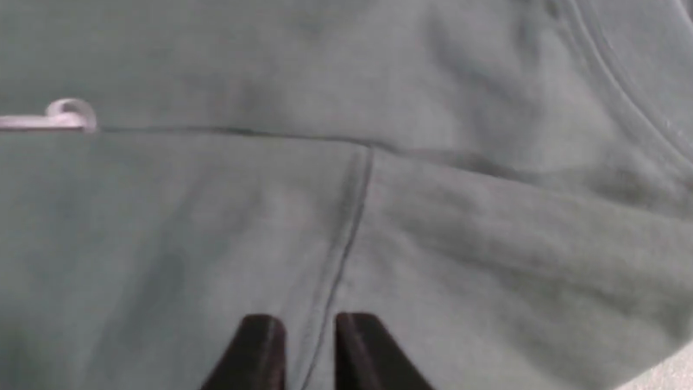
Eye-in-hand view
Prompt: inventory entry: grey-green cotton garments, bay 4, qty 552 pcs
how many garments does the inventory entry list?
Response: 552 pcs

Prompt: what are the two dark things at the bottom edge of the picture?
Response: the gripper's fingertips

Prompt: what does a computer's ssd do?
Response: stores files and programs long term

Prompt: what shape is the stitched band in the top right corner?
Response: it's a curved strip, like part of an arc.

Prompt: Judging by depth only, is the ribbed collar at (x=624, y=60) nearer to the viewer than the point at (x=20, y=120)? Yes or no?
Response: no

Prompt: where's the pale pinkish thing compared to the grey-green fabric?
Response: it's lying against the grey-green fabric, next to a fold or edge in it.

